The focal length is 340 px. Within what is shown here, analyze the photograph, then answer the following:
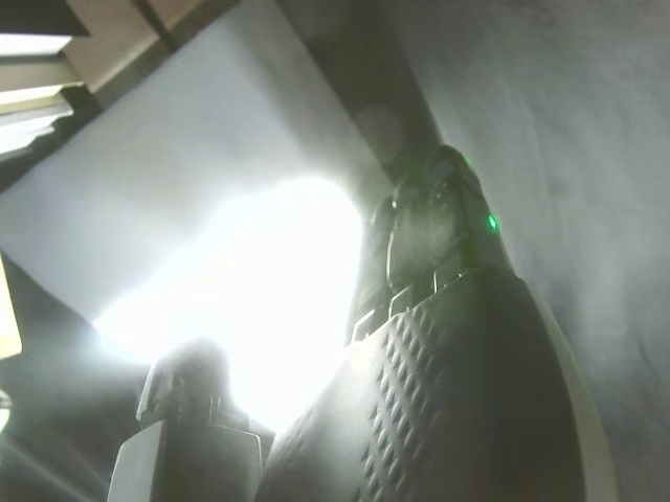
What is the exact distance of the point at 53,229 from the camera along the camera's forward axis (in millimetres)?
444

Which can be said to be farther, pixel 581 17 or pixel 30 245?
pixel 30 245

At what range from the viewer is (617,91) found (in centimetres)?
15.9

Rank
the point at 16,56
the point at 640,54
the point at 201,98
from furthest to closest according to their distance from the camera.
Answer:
the point at 201,98
the point at 16,56
the point at 640,54

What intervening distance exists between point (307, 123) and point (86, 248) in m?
0.344

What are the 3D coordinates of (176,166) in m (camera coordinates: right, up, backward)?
(-0.202, 0.111, -0.382)

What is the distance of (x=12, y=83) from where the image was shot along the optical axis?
8.56 inches

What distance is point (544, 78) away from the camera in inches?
7.27

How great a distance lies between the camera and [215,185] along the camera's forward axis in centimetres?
38.7

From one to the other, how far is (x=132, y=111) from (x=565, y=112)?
39.9cm

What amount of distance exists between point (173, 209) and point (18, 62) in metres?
0.199

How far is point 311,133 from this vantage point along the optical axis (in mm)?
360

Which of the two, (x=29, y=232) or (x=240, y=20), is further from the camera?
(x=29, y=232)

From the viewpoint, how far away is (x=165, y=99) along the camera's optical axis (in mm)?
348

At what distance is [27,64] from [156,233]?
0.223 metres

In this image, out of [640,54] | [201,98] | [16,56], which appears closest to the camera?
[640,54]

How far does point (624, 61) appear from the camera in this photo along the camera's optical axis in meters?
0.148

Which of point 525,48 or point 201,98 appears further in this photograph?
point 201,98

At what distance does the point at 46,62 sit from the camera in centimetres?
24.4

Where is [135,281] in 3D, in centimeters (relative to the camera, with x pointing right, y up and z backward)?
(-30.3, -2.0, -46.8)

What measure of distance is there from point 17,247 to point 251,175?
1.227 feet

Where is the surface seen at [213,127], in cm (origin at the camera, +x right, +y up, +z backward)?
(-15.0, 14.4, -35.5)

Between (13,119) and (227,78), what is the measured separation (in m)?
0.169
